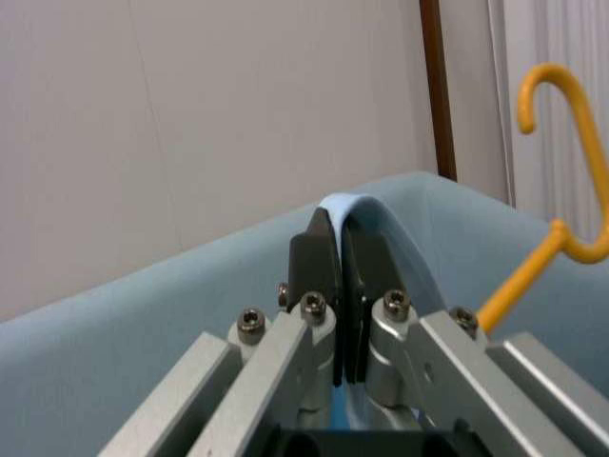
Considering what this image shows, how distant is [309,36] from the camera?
0.754m

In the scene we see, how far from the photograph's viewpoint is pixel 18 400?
45.6 centimetres

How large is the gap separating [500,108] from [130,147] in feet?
3.802

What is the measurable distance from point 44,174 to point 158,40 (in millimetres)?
281

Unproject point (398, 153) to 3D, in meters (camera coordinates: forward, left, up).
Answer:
(0.909, -0.288, 0.171)

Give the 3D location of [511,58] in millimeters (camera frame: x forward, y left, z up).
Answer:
(996, -690, 423)

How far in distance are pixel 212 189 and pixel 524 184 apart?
1040 millimetres

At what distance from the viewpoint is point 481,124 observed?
105.7 centimetres

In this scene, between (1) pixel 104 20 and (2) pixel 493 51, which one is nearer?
(1) pixel 104 20

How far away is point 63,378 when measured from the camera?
0.478m

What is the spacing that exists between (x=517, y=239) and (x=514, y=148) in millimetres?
620

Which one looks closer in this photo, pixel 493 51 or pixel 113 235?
pixel 113 235

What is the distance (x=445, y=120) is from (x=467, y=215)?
0.252 m

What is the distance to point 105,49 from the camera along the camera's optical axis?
0.572m

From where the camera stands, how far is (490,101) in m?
1.071

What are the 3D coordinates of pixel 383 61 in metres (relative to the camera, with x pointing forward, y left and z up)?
(0.865, -0.232, 0.359)

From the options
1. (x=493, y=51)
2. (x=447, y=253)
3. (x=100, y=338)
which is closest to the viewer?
(x=100, y=338)

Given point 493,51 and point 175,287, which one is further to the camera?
point 493,51

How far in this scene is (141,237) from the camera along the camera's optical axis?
25.04 inches

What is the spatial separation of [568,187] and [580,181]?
0.034 meters

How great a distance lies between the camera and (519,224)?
1.936 ft

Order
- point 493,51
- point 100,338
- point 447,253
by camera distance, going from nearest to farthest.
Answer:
point 100,338, point 447,253, point 493,51

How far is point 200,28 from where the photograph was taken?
63.5cm
